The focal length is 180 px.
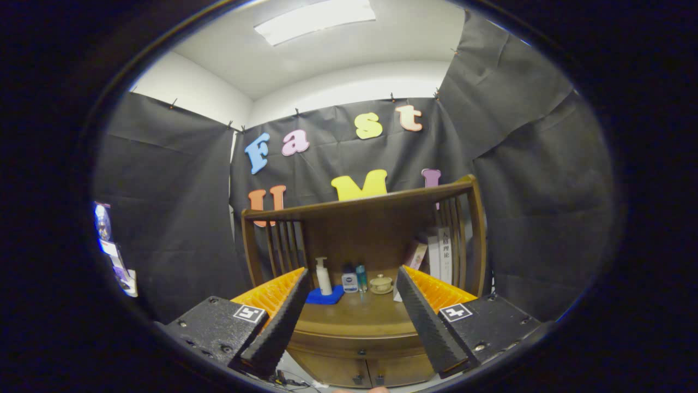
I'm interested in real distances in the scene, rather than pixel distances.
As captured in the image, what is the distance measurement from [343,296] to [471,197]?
0.590 m

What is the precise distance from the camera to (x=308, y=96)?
163.7 cm

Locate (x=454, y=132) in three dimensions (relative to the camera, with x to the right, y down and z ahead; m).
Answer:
(0.683, -0.515, 0.969)

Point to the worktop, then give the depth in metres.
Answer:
(354, 311), 0.452 metres

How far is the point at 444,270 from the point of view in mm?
429

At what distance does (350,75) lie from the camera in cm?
156.7

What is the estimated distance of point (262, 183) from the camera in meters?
1.144

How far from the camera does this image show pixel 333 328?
0.347 meters

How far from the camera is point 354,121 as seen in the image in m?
1.133

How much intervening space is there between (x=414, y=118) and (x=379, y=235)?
948 millimetres

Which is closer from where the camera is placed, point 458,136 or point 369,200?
point 369,200

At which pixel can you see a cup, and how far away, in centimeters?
(380, 283), 56.3 centimeters

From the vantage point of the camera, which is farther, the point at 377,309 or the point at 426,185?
the point at 426,185

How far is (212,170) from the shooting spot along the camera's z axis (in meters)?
0.975

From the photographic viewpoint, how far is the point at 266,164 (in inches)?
46.38

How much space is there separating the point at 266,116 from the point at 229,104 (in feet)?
2.516

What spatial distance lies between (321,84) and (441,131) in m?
1.561

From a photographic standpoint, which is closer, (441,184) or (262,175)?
(441,184)

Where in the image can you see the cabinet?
(354, 332)

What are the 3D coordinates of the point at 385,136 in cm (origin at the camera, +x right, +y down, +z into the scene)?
(20.3, -46.4, 106.4)
